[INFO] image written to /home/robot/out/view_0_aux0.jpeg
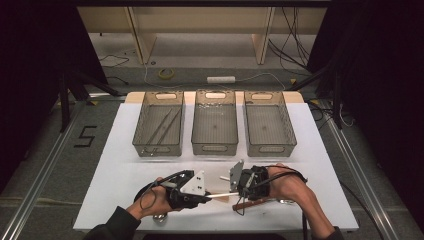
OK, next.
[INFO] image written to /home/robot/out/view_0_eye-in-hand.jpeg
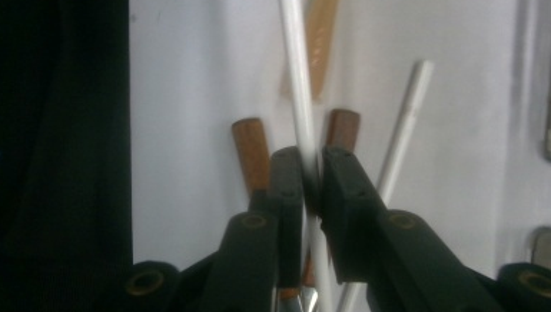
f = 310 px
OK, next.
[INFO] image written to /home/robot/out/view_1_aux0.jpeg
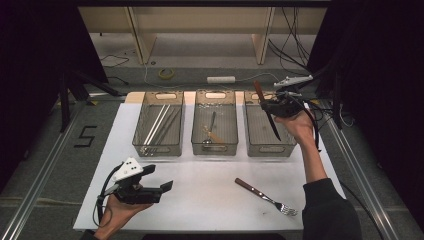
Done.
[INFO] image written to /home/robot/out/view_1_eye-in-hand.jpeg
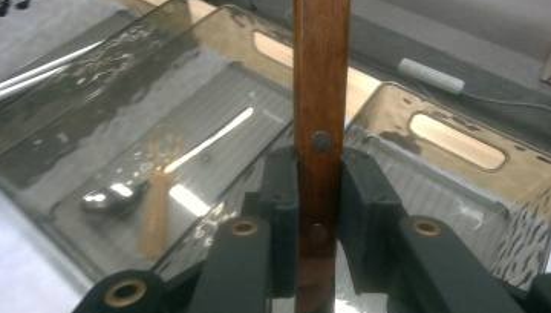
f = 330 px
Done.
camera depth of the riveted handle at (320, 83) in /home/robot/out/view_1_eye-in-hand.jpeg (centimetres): 8
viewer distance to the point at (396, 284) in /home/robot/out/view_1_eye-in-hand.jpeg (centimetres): 7
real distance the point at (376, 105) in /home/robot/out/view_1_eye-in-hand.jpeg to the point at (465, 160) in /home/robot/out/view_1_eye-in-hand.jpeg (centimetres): 9
